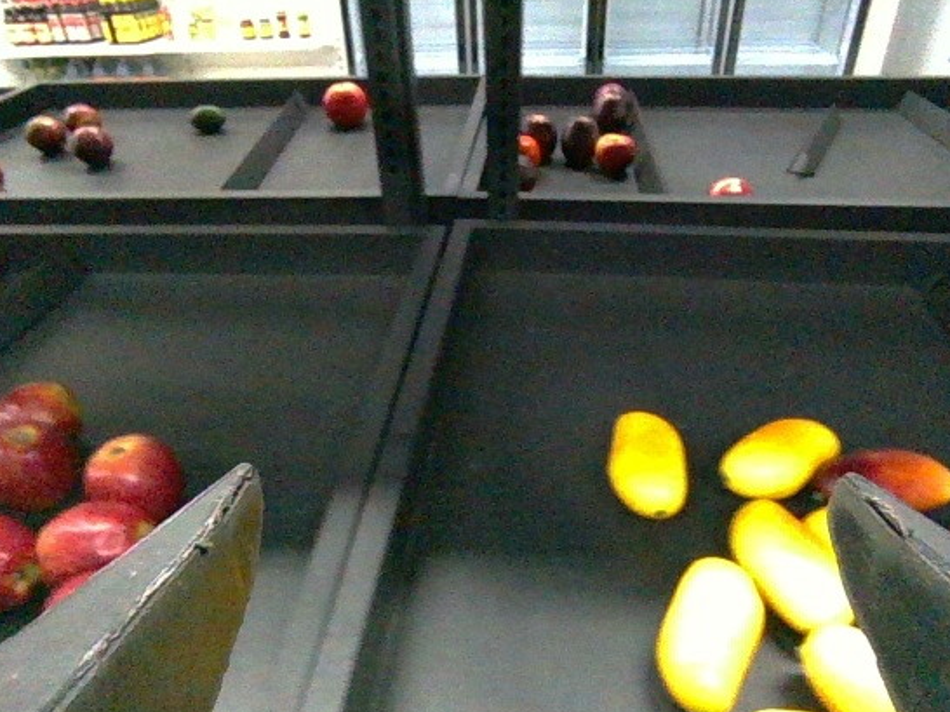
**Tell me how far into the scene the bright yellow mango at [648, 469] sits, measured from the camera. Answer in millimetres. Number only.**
605

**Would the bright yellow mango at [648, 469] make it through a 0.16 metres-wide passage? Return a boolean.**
true

